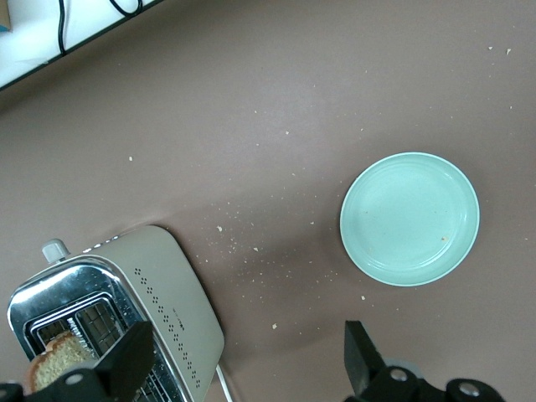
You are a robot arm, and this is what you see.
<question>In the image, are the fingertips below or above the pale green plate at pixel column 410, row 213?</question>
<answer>In the image, the fingertips are below the pale green plate at pixel column 410, row 213.</answer>
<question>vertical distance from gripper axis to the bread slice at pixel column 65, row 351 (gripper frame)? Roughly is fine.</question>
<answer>Approximately 116 mm down.</answer>
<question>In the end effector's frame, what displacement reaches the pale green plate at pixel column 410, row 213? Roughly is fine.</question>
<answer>219 mm to the right, 20 mm up and 322 mm forward in the hand's frame.</answer>
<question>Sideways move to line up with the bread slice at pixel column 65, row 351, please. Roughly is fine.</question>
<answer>Roughly 216 mm to the left for the bread slice at pixel column 65, row 351.</answer>
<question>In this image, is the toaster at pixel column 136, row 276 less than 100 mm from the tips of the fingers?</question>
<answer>Nope</answer>
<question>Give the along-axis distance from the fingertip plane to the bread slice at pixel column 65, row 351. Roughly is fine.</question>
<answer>Approximately 181 mm.</answer>
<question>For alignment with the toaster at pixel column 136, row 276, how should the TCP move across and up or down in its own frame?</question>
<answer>The alignment correction needed for the toaster at pixel column 136, row 276 in the gripper frame is 143 mm to the left and 38 mm down.</answer>
